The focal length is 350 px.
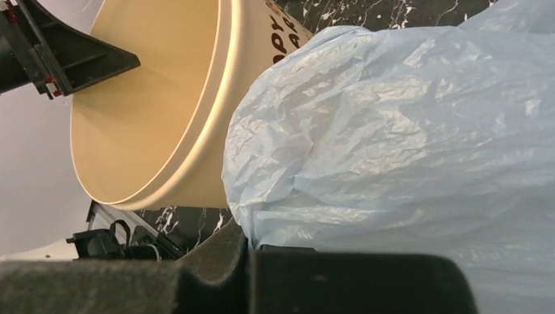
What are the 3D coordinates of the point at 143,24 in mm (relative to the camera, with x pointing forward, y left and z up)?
(370, 141, 139)

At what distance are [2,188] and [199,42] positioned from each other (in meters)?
0.603

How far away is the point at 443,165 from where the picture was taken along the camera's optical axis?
0.107 metres

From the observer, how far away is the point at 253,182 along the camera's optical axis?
12.5cm

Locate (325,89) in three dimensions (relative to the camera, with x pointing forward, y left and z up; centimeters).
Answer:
(13.0, -1.8, 2.5)

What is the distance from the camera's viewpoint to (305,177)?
0.384 feet

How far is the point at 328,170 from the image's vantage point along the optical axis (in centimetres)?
11.6

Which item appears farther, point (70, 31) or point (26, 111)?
point (26, 111)

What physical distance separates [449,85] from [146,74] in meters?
0.352

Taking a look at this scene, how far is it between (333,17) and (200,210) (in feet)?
1.193

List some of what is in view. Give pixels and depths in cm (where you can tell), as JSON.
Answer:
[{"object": "bin", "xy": [152, 99], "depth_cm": 40.2}, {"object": "bag", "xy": [438, 141]}]

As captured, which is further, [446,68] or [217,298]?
[446,68]

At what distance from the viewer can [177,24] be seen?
14.88 inches

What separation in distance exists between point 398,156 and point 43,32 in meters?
0.346

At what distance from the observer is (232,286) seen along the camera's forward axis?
2.11 inches

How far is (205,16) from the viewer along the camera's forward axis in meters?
0.370

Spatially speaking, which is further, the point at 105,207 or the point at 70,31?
the point at 105,207

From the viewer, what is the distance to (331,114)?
12.5 cm
